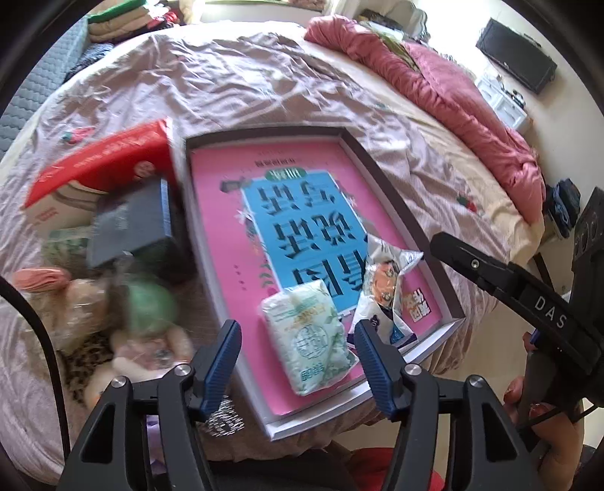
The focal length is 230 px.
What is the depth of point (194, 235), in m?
0.170
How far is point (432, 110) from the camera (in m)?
0.541
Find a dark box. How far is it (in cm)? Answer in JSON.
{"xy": [128, 223], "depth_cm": 13.5}
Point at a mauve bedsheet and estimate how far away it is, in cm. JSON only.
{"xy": [227, 83], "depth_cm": 34.7}
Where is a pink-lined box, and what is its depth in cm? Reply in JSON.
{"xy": [227, 212], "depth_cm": 21.8}
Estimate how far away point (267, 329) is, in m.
0.181
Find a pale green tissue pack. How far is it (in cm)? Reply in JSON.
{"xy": [313, 340], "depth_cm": 16.0}
